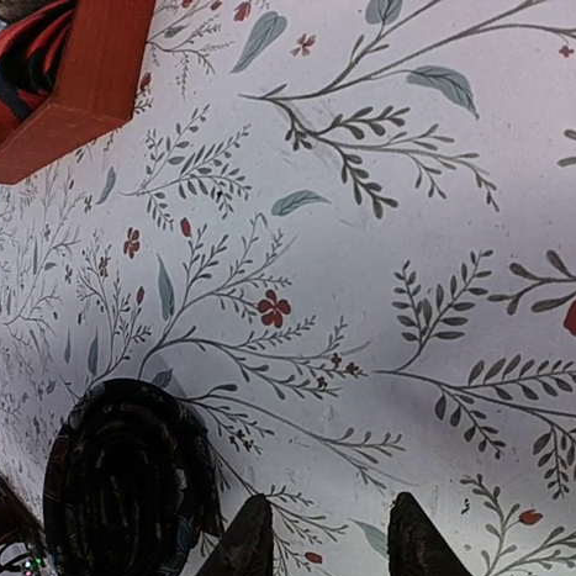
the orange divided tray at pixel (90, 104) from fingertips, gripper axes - Left: 13 centimeters, up: 10 centimeters, forward: 15 centimeters
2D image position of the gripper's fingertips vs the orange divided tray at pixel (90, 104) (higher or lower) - Lower
